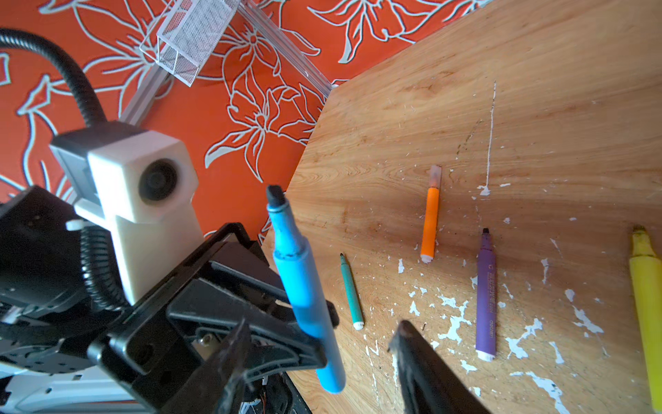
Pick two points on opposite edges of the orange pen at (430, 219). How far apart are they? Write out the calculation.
True size ≈ 13.6 cm
Opposite edges: (426, 263), (436, 165)
Size in pixels = √((436 − 426)² + (263 − 165)²) = 99 px
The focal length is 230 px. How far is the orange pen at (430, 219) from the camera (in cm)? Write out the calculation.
Depth = focal length × true size / size in pixels = 230 × 13.6 / 99 = 31.6 cm
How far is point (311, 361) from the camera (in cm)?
11.2
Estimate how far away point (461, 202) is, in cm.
30.4
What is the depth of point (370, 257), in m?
0.376
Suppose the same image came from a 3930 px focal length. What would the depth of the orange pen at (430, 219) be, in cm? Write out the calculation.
Depth = focal length × true size / size in pixels = 3930 × 13.6 / 99 = 539.9 cm
